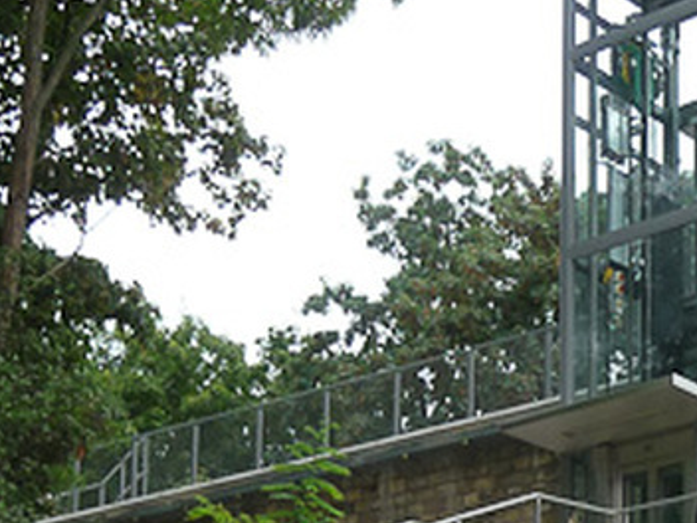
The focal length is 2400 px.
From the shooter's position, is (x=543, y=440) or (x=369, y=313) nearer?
(x=543, y=440)

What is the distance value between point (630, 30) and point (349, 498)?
612 centimetres

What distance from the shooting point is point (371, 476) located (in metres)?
25.5

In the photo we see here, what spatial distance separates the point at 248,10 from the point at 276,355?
1555 cm

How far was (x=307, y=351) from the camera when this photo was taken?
3648 centimetres

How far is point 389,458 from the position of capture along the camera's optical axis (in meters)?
25.3

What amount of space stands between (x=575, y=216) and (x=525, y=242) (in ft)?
38.6

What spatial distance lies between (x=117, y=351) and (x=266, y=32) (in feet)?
65.9

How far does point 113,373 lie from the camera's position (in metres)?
38.5

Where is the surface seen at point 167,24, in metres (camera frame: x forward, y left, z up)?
(22.93, 1.73, 2.26)

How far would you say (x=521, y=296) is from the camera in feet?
110

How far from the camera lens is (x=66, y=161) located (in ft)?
74.7

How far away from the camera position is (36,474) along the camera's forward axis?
18679 millimetres

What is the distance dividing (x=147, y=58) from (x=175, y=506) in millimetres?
6529

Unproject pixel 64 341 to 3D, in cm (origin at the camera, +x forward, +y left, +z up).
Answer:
(1988, 234, -66)

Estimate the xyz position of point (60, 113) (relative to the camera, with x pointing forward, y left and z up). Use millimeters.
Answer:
(22688, 2718, 1394)

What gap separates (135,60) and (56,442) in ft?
17.2

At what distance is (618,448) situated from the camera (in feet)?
72.4

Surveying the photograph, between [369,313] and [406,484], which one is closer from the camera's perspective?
[406,484]

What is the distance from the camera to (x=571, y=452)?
878 inches
